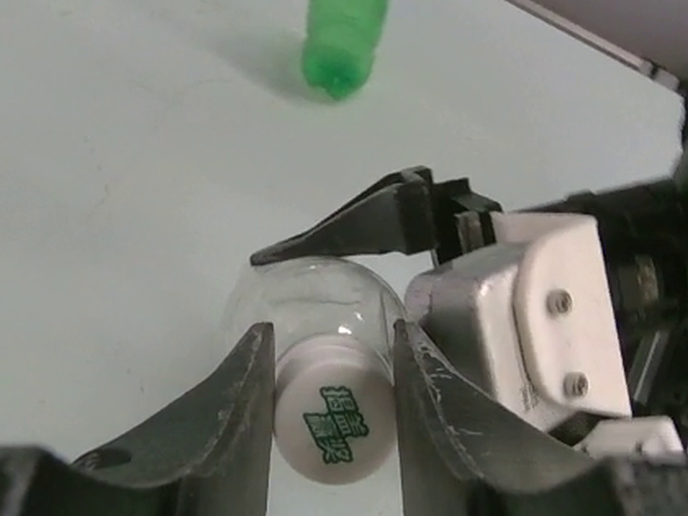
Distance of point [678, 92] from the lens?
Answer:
Estimated at 0.631 metres.
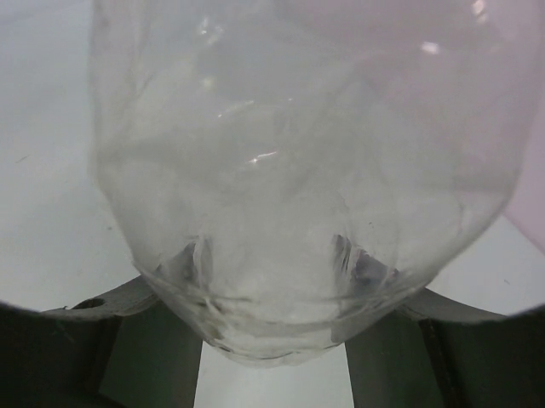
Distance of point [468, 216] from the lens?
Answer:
Estimated at 0.492 metres.
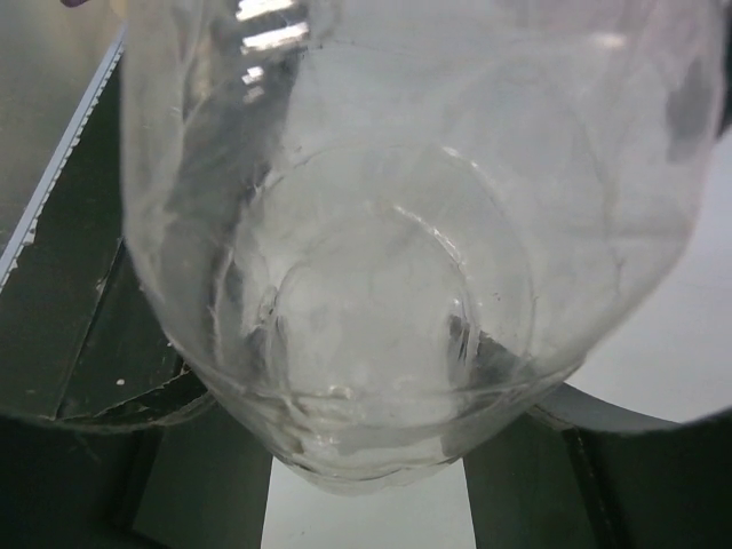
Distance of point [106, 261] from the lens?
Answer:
Estimated at 0.319 metres.
